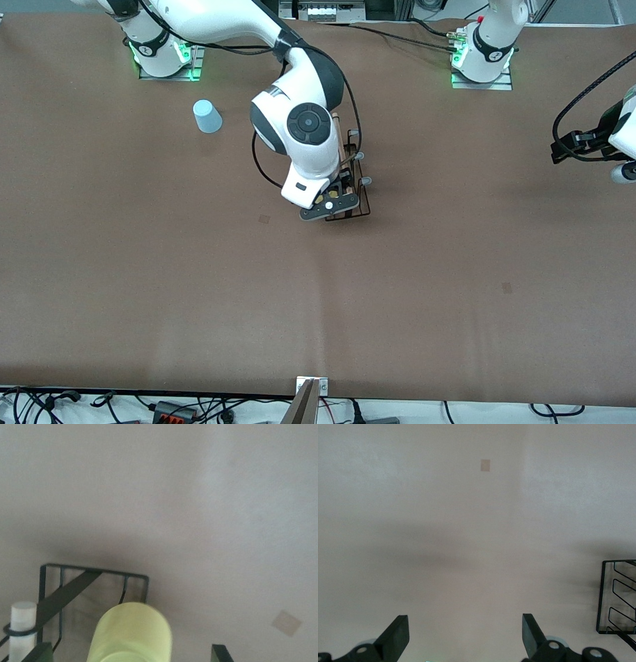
the holder @ (78, 586) forward distance from tips along the tool axis - 0.12 m
claw alignment to the holder @ (78, 586) - 0.07 m left; 0.01 m up
TCP correction for the yellow cup @ (129, 659) - 0.01 m left; 0.02 m down
estimated depth of the yellow cup @ (129, 659) - 0.19 m
